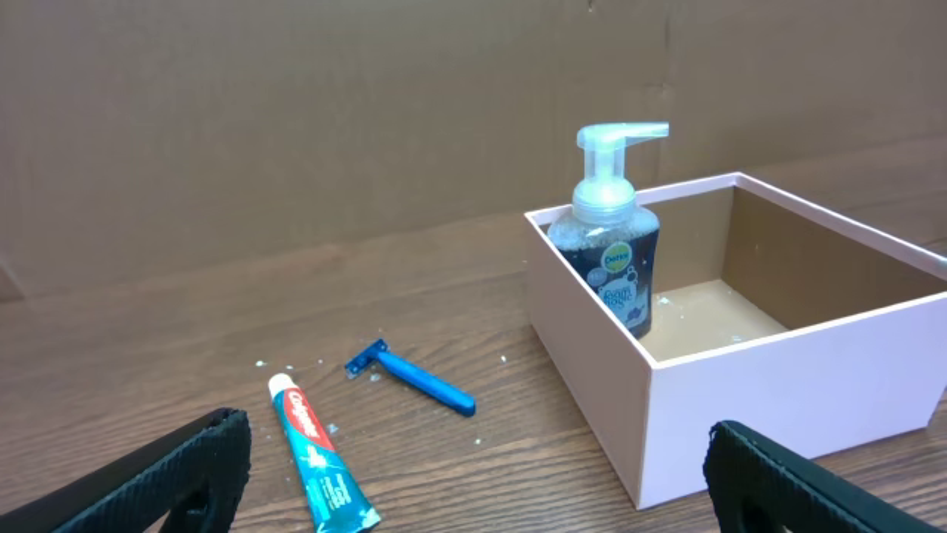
To shift a digital zoom from framing the blue bottle @ <602, 236> to framing the toothpaste tube, which horizontal direction must the view pan in the image, right or left? Format: JSON Answer: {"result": "left"}
Cutting the photo along a vertical line between the toothpaste tube and the blue bottle @ <602, 236>, which half, right or left, would the blue bottle @ <602, 236> end up in? Format: JSON Answer: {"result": "right"}
